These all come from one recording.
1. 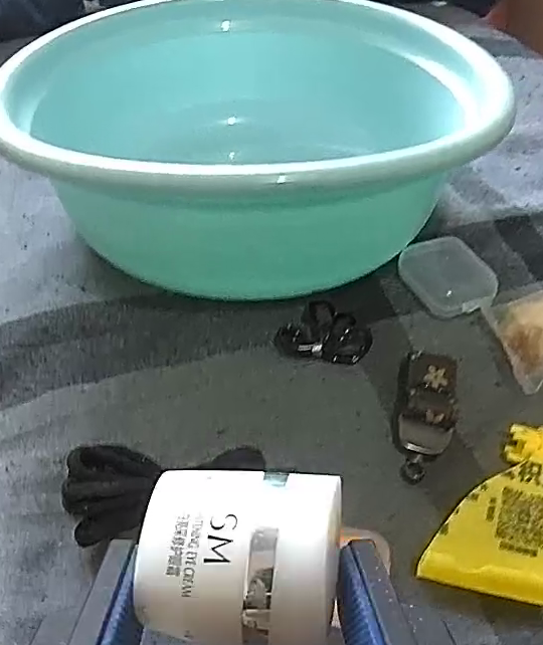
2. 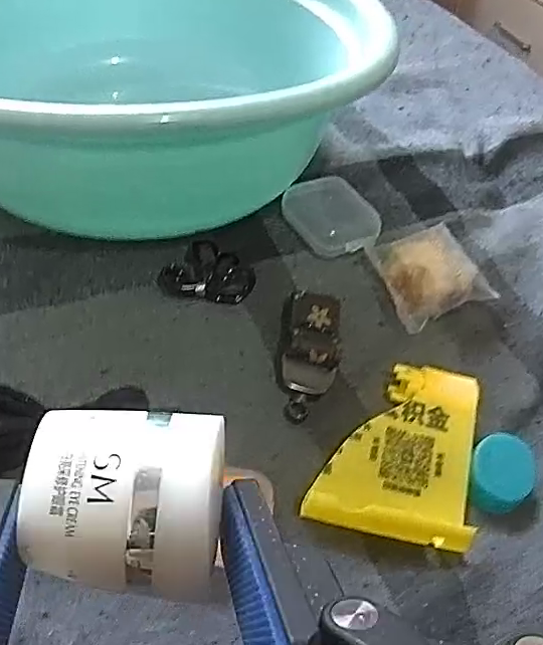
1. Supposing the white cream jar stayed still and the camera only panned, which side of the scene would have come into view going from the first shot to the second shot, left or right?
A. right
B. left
A. right
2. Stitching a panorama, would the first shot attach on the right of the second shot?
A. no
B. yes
A. no
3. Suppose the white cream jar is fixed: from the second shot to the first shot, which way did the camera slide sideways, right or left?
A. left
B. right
A. left
